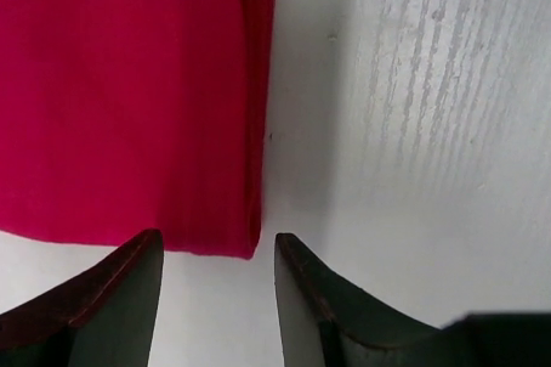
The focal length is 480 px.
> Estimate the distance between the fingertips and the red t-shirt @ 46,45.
~0.079 meters
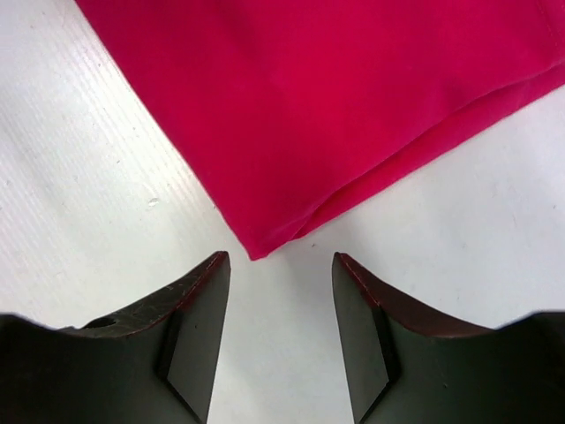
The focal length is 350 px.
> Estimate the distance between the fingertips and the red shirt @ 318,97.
~0.088 meters
